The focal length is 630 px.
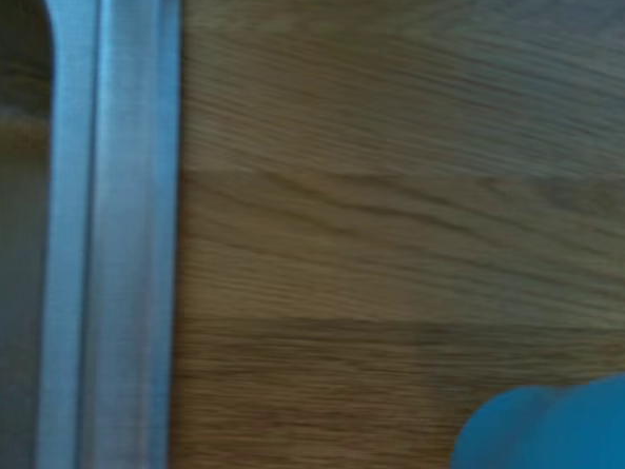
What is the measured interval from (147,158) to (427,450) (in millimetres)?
138

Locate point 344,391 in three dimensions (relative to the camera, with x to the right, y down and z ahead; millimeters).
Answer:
(11, 53, 215)

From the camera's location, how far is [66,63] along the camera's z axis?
0.229m

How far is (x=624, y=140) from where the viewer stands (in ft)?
0.730

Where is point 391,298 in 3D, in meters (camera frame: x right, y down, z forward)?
(0.027, 0.022, 0.218)

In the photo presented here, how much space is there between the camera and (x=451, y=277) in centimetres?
21.9

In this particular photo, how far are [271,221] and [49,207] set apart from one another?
76 millimetres

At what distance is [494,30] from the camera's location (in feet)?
0.752

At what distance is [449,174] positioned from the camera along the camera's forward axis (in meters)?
0.223

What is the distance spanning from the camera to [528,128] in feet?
0.737

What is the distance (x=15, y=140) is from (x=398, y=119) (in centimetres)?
13.6

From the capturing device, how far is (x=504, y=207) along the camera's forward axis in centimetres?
22.1

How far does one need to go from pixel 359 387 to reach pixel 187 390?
0.059 m

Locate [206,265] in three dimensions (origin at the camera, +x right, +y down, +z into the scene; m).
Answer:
(-0.037, 0.011, 0.222)

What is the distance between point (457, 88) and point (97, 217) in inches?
5.29

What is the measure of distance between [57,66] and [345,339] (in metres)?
0.140

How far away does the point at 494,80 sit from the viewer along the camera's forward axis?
22.7 centimetres

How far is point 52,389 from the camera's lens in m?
0.207
